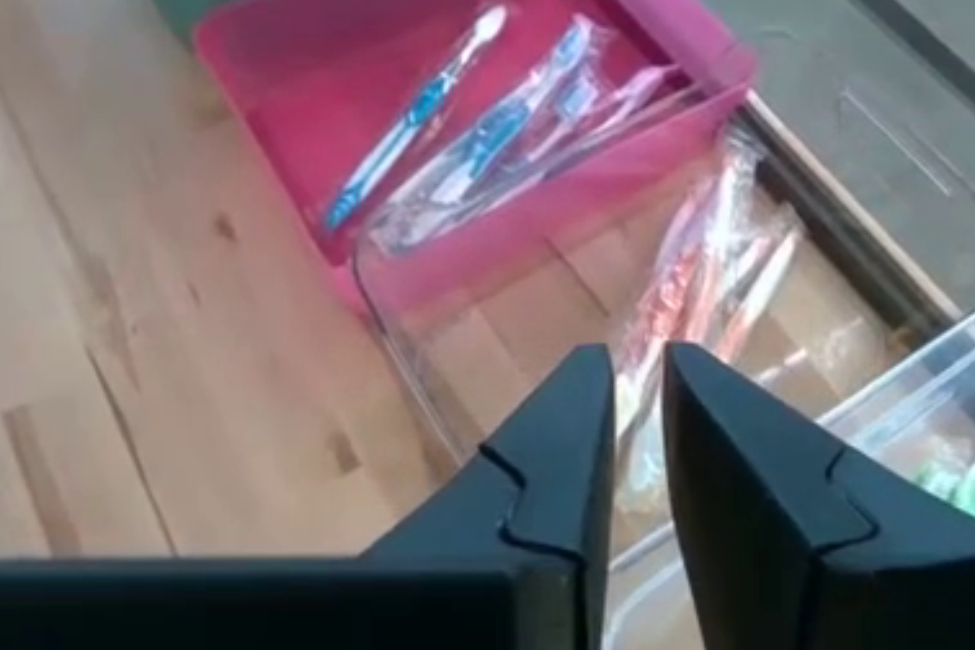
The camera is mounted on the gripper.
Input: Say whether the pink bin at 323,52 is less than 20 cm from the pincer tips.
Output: No
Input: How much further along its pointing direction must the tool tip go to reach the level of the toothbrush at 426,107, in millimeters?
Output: ~389 mm
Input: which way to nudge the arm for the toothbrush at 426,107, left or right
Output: Left
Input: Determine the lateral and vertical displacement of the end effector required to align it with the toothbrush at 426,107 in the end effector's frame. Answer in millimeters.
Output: Left by 97 mm and down by 42 mm
